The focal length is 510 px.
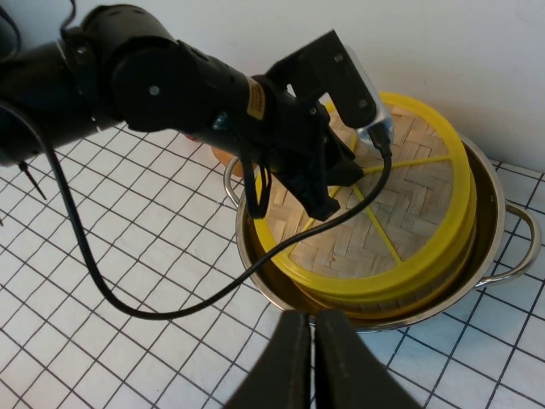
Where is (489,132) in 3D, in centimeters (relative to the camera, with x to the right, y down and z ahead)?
(25.3, -8.4, 59.4)

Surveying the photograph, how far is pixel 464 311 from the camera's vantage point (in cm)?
52.3

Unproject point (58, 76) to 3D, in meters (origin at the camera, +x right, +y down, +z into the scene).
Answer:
(-0.121, -0.073, 0.301)

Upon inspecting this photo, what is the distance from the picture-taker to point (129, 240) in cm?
69.8

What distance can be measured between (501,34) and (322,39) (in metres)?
0.20

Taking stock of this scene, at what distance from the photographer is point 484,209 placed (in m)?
0.51

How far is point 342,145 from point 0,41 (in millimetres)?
946

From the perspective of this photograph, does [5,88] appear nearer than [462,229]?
Yes

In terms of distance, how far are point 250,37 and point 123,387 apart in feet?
1.51

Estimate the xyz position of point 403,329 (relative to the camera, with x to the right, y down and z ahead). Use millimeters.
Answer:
(137, 130, 530)

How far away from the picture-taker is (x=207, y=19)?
713mm

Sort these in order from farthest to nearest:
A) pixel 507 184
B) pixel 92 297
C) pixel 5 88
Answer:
pixel 92 297 → pixel 507 184 → pixel 5 88

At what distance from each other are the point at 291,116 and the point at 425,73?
25.5 centimetres

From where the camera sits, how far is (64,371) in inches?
23.93

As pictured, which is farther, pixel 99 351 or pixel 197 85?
pixel 99 351

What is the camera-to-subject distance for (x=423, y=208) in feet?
1.60

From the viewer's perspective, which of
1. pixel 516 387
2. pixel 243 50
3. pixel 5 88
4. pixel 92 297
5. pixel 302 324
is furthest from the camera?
pixel 243 50

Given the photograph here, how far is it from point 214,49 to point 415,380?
526mm

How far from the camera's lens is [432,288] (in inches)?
18.79

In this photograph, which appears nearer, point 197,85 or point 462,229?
point 197,85

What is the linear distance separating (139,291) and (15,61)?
395 mm

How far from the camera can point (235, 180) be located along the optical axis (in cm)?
71.0

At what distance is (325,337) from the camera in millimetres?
99
